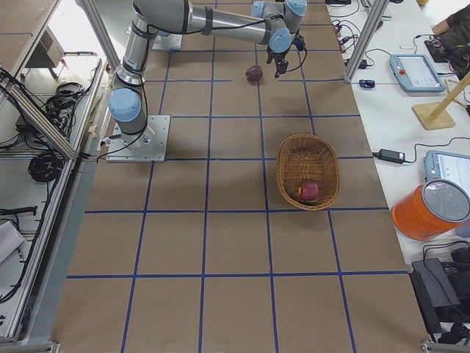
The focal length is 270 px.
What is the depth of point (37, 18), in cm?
165.6
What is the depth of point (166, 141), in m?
1.22
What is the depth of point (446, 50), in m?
1.57
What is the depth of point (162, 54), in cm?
151.9
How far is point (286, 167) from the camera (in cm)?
113.8
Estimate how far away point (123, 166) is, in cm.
115.8
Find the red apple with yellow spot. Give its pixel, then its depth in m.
(308, 191), 1.008 m
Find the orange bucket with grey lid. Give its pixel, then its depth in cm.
(432, 209), 91.7 cm
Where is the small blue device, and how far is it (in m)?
(363, 83), 1.487 m
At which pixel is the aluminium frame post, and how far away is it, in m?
(377, 14), 1.100 m
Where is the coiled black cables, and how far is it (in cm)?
(44, 166), 199.0 cm
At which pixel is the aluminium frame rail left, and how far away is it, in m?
(25, 105), 1.530 m
